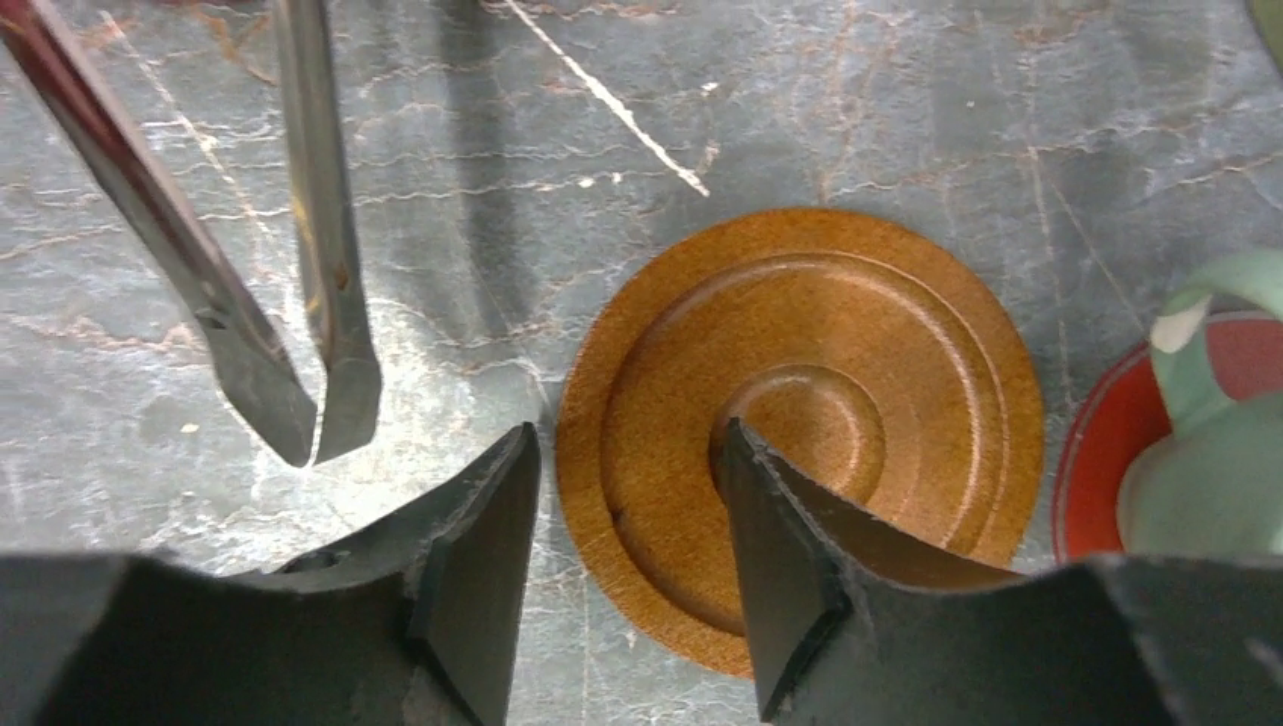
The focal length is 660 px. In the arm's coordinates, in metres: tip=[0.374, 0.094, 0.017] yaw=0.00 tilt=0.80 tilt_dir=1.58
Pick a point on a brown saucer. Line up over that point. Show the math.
Brown saucer: at (804, 324)
Going straight down, the gripper lands at: (631, 437)
Gap right in the picture: about 0.039 m
Gap up in the picture: about 0.026 m
Picture right, in the arm's axes = (cos(yaw), sin(yaw)) = (cos(0.00), sin(0.00)) = (1.000, 0.000)
Picture up, in the arm's axes = (-sin(yaw), cos(yaw)) = (0.000, 1.000)
Move = gap right * picture right + gap up * picture up = 0.039 * (1.000, 0.000) + 0.026 * (0.000, 1.000) = (0.039, 0.026) m
New position = tip + move = (0.374, 0.094) + (0.039, 0.026) = (0.413, 0.120) m
Distance to move = sqrt(0.039^2 + 0.026^2) = 0.047 m
Lined up before the move (within 0.02 m)? 0.047 >= 0.02, so no
